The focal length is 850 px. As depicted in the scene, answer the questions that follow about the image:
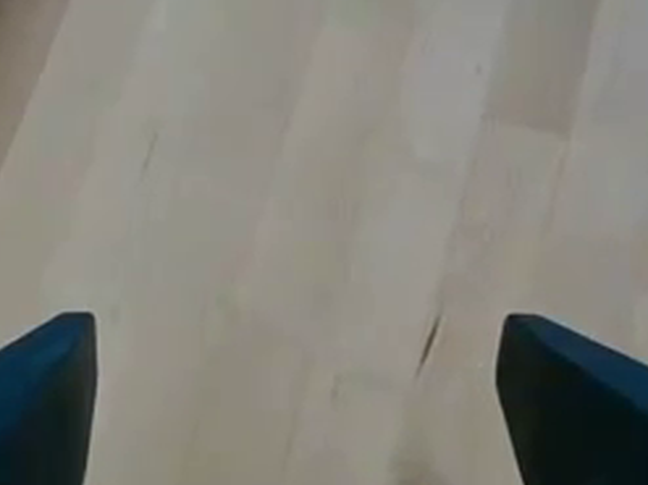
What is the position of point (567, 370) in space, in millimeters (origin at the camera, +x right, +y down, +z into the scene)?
(25, 13, 92)

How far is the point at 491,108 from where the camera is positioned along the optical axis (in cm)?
45.9

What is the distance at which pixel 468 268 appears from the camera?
0.437 meters

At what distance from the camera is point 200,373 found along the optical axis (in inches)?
16.38

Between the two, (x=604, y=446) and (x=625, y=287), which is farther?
(x=625, y=287)

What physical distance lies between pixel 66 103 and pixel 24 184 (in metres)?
0.051

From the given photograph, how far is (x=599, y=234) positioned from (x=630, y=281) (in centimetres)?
2.7

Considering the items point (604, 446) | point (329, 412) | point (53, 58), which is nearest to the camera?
point (604, 446)

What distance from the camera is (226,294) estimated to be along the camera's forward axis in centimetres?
42.7

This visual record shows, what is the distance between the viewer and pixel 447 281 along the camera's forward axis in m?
0.434

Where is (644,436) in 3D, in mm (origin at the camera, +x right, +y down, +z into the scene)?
(28, 17, 80)

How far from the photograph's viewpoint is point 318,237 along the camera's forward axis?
43.7 cm

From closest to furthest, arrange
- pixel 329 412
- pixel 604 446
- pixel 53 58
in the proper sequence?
pixel 604 446, pixel 329 412, pixel 53 58

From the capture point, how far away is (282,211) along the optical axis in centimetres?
43.9

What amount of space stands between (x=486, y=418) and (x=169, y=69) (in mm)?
243

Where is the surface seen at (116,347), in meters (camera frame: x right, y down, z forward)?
(-0.104, 0.052, 0.417)

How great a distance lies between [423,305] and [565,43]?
16.5 cm

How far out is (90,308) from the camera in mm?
421

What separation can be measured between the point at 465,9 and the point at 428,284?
0.156 metres

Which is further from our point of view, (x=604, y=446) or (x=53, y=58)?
(x=53, y=58)

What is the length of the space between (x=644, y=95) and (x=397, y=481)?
238mm

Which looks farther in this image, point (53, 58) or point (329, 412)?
point (53, 58)

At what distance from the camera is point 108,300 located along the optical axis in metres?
0.423
